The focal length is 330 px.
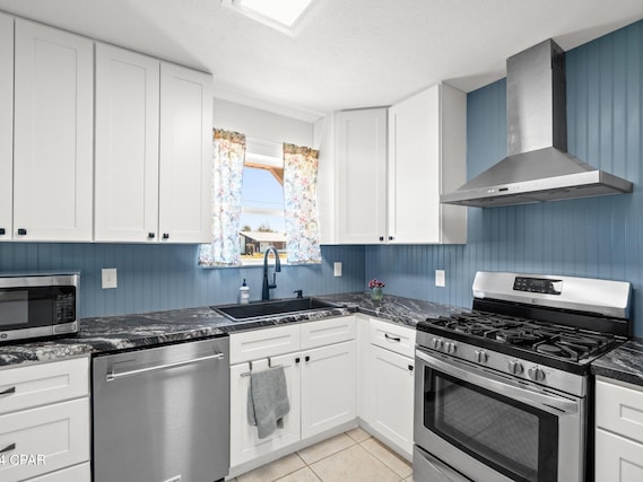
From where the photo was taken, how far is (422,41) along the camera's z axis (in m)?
1.81

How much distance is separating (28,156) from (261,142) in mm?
1504

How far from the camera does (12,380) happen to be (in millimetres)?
1359

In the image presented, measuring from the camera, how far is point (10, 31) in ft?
5.21

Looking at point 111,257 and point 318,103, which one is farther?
point 318,103

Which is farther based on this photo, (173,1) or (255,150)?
(255,150)

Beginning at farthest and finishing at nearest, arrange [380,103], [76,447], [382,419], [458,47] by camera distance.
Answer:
[380,103], [382,419], [458,47], [76,447]

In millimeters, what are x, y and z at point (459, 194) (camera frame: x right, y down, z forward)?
(808, -270, 1909)

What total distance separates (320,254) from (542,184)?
70.6 inches

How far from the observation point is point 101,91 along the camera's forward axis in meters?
1.80

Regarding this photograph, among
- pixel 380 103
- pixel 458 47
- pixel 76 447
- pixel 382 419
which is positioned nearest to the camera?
pixel 76 447

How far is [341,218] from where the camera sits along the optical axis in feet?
8.91

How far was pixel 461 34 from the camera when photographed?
5.71ft

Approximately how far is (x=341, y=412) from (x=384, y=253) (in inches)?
55.1

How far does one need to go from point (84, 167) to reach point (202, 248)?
87 centimetres

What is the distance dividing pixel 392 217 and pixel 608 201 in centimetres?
130

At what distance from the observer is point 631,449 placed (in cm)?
118

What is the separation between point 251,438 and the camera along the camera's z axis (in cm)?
196

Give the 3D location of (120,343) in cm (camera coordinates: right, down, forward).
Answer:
(-95, 49, 156)

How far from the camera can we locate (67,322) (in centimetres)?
158

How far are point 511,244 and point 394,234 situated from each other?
0.80 metres

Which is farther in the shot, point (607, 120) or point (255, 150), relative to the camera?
point (255, 150)

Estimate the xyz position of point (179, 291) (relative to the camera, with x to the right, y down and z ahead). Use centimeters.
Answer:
(-99, 36, 230)
